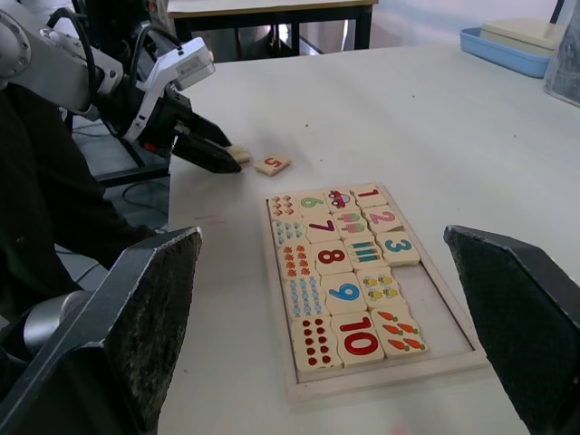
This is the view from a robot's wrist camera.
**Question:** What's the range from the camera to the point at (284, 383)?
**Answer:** I'd say 208 millimeters.

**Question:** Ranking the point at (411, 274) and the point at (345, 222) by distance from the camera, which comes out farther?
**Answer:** My answer is the point at (345, 222).

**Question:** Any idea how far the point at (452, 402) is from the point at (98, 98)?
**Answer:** Looks like 367 millimeters.

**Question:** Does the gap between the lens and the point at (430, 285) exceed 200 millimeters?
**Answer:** yes

